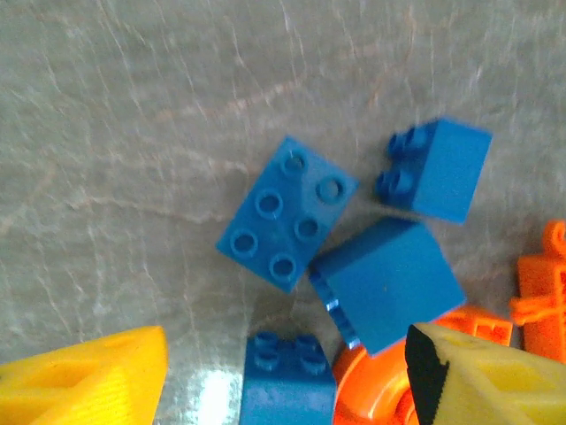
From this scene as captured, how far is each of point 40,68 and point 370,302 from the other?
0.497ft

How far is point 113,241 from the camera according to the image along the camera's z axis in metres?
0.140

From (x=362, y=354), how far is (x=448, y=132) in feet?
0.287

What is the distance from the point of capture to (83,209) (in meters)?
0.139

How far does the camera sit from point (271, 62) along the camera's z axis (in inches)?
5.48

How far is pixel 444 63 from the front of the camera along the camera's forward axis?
143mm

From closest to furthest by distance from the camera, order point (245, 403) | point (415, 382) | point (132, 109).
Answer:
point (415, 382)
point (245, 403)
point (132, 109)

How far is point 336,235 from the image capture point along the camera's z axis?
5.71 inches

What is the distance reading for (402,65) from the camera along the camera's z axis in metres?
0.142

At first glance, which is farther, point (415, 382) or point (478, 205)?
point (478, 205)

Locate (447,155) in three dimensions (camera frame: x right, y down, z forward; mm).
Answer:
(55, -19, 113)

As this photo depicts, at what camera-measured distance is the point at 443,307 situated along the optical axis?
11.6cm

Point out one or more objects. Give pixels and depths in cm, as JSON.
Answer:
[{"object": "blue brick", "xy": [287, 368], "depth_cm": 12.2}]

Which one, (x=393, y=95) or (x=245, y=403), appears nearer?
(x=245, y=403)

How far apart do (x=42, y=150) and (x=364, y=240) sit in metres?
0.131

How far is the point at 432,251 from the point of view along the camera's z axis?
11.5cm

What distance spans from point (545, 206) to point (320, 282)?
0.107 m

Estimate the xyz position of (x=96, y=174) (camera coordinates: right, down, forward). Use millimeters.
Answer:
(-73, -15, 138)
